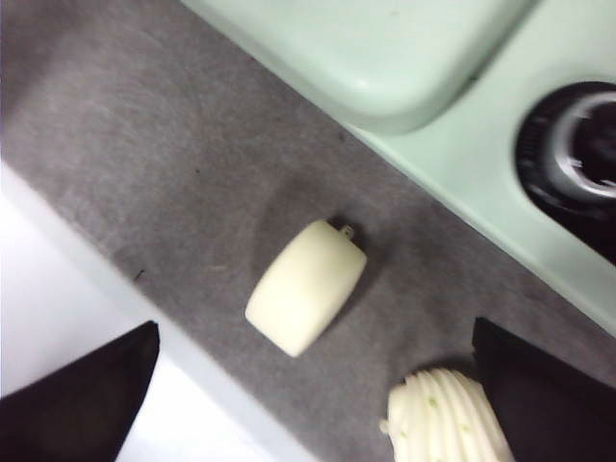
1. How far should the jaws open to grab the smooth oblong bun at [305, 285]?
about 37mm
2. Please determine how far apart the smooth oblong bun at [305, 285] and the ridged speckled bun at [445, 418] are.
about 83mm
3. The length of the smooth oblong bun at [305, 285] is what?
about 71mm
